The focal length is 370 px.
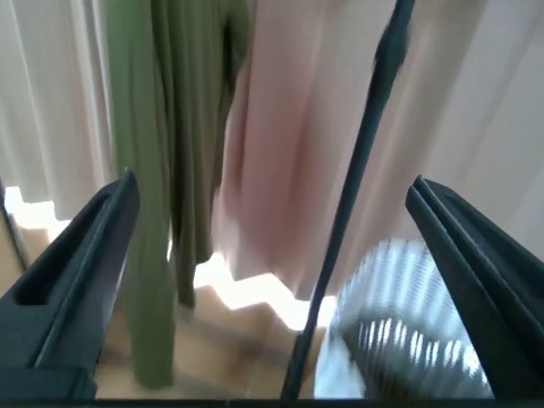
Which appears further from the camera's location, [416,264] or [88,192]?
[88,192]

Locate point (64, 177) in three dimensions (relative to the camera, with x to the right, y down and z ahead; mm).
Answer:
(-587, -75, 998)

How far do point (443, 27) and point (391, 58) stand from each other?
13.51 inches

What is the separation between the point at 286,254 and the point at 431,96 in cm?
52.9

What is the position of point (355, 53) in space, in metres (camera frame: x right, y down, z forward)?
(0.156, -0.282, 0.698)

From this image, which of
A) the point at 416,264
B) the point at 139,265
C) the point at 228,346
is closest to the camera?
the point at 139,265

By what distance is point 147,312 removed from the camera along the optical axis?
1.687 feet

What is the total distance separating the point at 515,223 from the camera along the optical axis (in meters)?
0.852

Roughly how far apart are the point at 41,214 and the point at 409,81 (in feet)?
3.562

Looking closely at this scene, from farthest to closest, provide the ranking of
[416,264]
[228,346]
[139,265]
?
[228,346], [416,264], [139,265]

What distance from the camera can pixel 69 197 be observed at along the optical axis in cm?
104.7

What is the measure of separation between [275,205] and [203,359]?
1.367 ft

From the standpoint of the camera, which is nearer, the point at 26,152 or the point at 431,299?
the point at 431,299

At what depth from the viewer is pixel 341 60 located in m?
0.711

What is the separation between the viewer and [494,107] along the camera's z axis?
722 mm

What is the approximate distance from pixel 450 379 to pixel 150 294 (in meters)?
0.547

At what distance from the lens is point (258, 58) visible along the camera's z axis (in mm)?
709

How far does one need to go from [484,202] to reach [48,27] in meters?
1.027

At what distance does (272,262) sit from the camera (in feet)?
3.444

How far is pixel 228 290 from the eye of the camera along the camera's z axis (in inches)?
40.96

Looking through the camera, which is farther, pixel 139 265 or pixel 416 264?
pixel 416 264

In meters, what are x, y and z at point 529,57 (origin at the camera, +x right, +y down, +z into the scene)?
(0.447, -0.255, 0.659)

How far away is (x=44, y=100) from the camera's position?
85.4 cm
